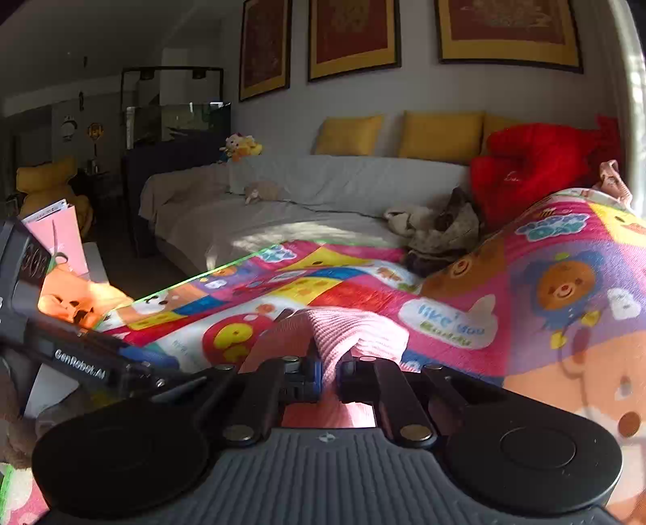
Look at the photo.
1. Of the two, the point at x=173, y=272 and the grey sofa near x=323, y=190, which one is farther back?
The point at x=173, y=272.
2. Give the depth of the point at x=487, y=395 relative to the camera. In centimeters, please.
Roughly 6.9 centimeters.
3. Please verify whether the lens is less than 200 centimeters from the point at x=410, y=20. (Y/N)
Y.
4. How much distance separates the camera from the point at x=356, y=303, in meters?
Roughly 0.446 meters.
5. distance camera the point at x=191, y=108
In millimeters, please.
Roughly 2314 millimeters.
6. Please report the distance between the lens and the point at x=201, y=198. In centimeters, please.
Roughly 178.5 centimeters.
